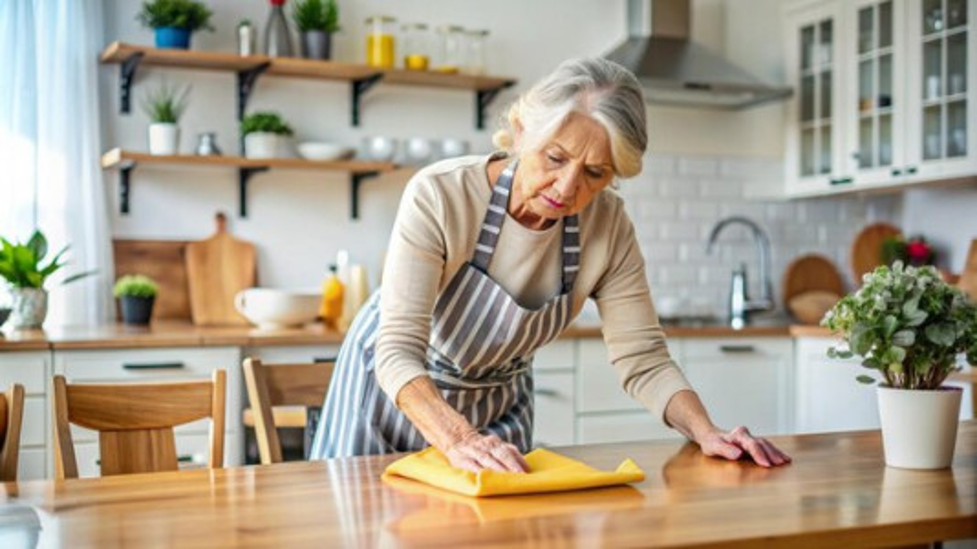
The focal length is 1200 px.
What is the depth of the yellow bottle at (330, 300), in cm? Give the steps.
Endpoints: (335, 264), (329, 327)
Real span ≈ 23.3 cm
Apparent span = √((335 − 329)² + (327 − 264)²) = 63 px
Distance = focal length × real span ÷ apparent span = 1200 × 23.3 ÷ 63 = 443.8 cm
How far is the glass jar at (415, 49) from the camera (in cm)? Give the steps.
Endpoints: (415, 23), (415, 70)
Real span ≈ 18.7 cm
Apparent span = 70 − 23 = 47 px
Distance = focal length × real span ÷ apparent span = 1200 × 18.7 ÷ 47 = 477.4 cm
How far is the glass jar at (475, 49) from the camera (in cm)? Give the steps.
Endpoints: (477, 29), (475, 74)
Real span ≈ 18.0 cm
Apparent span = √((477 − 475)² + (74 − 29)²) = 45 px
Distance = focal length × real span ÷ apparent span = 1200 × 18.0 ÷ 45 = 480.0 cm
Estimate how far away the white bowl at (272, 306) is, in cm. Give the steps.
Endpoints: (234, 307), (319, 312)
Real span ≈ 29.4 cm
Apparent span = √((319 − 234)² + (312 − 307)²) = 85 px
Distance = focal length × real span ÷ apparent span = 1200 × 29.4 ÷ 85 = 415.1 cm
